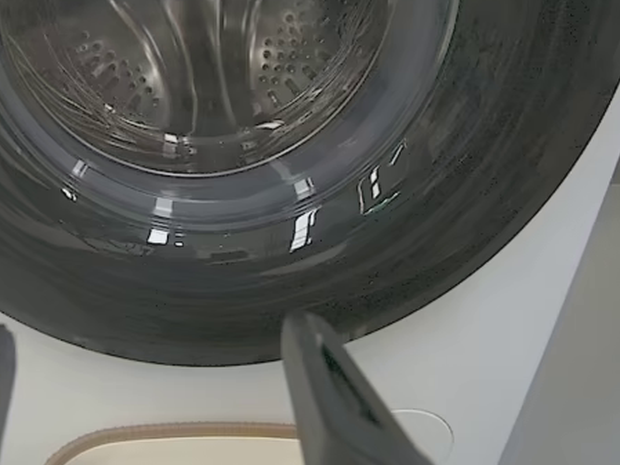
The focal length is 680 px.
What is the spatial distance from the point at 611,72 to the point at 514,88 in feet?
0.166

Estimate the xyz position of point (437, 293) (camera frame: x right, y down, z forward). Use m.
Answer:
(0.082, 0.041, 0.484)

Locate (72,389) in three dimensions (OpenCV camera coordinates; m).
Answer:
(-0.186, 0.126, 0.520)

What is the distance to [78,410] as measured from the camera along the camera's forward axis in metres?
0.532

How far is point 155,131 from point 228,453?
0.266 metres

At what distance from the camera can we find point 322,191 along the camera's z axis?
485mm

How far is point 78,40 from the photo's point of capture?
427mm

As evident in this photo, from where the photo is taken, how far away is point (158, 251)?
0.448 m

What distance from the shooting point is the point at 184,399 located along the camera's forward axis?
0.548 metres

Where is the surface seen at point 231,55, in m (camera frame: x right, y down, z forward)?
(-0.053, -0.119, 0.461)

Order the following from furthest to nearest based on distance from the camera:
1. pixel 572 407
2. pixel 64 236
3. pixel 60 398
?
1. pixel 572 407
2. pixel 60 398
3. pixel 64 236

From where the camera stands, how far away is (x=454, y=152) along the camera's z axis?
446 millimetres

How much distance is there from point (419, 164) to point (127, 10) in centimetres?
21.2

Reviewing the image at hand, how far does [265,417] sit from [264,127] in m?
0.243

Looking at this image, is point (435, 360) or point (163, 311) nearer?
point (163, 311)

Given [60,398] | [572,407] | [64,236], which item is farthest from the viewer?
[572,407]

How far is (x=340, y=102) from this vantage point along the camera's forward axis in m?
0.479

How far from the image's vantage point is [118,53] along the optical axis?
44.1 centimetres

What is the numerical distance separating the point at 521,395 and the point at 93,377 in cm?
35.4

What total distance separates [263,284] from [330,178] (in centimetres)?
8.9

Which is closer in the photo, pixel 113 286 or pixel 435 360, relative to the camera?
pixel 113 286

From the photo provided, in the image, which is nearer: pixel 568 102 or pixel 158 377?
pixel 568 102

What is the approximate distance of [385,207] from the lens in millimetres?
460
